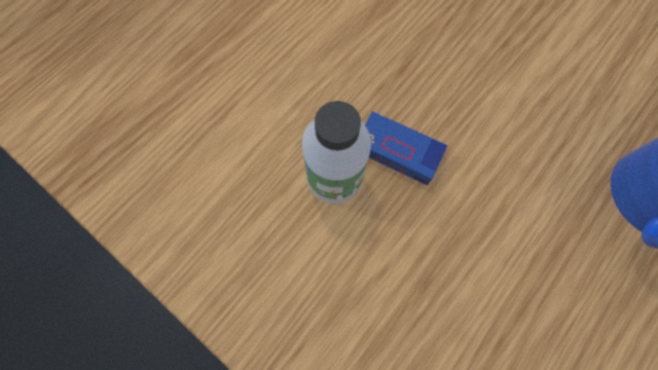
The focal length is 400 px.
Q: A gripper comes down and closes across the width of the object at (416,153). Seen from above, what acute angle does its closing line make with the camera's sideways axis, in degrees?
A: 63
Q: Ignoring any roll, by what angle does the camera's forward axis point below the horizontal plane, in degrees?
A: 72
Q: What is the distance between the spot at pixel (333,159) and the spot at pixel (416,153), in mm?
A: 106
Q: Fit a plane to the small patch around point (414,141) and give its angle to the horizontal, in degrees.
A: 0
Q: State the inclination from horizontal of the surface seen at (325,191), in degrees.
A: 90
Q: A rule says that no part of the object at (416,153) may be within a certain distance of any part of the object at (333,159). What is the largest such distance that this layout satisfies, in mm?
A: 6
